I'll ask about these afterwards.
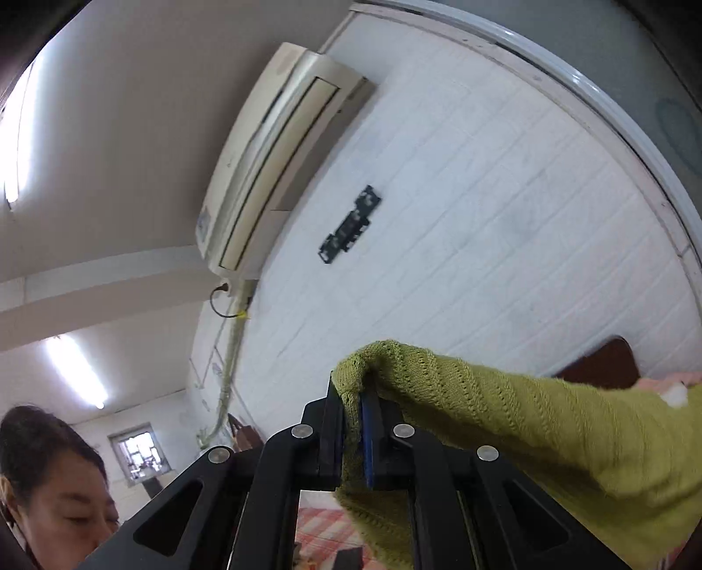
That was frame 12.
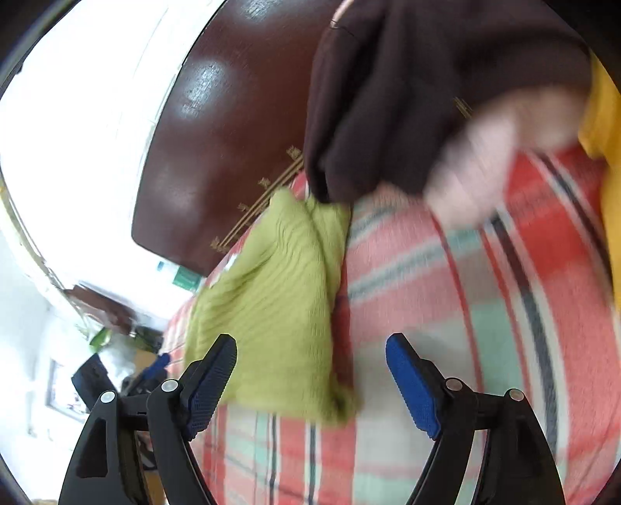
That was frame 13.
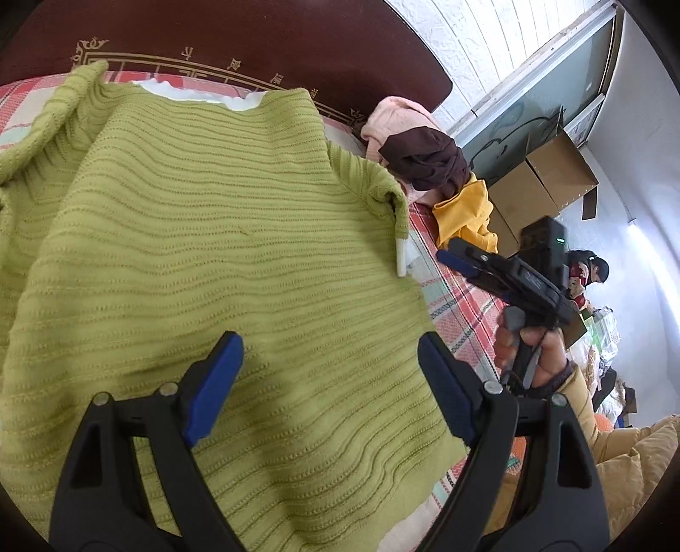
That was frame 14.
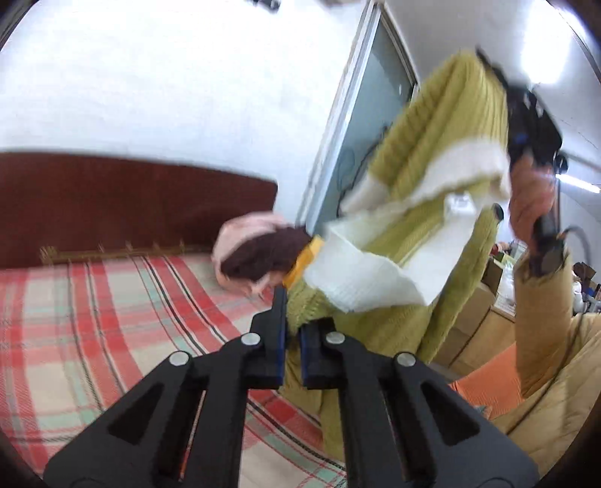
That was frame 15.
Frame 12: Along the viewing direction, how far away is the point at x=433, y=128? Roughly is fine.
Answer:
57 centimetres
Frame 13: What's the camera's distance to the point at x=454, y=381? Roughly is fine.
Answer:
7 centimetres
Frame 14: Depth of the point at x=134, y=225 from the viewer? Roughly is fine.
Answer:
12 centimetres
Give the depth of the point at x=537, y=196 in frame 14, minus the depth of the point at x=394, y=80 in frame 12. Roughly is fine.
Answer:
36 centimetres
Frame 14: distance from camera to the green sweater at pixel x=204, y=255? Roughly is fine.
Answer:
14 centimetres
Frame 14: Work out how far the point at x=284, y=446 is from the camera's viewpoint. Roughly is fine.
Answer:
11 centimetres
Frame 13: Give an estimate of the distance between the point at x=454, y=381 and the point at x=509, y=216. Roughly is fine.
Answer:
9 centimetres
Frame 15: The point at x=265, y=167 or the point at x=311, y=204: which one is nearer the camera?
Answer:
the point at x=265, y=167
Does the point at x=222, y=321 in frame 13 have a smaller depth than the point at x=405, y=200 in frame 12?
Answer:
yes
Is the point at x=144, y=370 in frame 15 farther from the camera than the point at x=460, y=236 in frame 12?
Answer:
no
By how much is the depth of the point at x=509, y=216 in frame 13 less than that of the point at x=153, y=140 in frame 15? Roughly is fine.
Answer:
37 centimetres
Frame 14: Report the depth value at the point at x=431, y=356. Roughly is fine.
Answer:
10 centimetres
